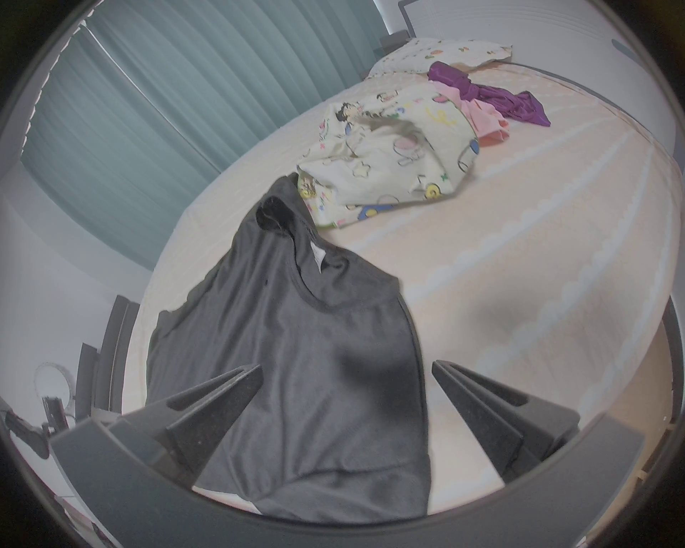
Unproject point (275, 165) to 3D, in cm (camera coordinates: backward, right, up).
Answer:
(-46.9, -19.3, 31.2)

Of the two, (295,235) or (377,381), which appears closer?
(377,381)

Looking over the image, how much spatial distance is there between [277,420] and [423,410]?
128 millimetres

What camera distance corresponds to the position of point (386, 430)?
105 millimetres

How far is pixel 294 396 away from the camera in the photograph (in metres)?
0.144

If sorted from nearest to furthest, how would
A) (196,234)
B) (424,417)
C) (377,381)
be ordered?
(424,417) < (377,381) < (196,234)

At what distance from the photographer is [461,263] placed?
0.140m

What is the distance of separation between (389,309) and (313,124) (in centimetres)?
71.9

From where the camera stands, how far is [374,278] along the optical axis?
0.168m

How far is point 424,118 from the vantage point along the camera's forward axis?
0.123 metres

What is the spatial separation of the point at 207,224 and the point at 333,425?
638 mm

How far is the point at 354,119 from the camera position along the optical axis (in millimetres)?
189

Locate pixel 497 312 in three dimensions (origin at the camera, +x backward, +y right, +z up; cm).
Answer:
(-11.1, 11.5, -2.8)

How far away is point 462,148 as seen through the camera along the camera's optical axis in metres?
0.128

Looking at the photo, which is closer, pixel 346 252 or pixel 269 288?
pixel 346 252

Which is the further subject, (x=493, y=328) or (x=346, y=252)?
(x=346, y=252)

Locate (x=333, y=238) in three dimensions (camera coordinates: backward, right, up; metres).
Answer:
(-0.216, -0.011, 0.041)

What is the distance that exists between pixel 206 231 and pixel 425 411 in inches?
25.30

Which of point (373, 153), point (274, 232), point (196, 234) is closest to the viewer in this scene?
point (373, 153)

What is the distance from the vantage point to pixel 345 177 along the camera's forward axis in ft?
0.591

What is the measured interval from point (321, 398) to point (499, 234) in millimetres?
210

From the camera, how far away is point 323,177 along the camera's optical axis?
19.5 cm

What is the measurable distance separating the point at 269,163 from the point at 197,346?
54.6cm
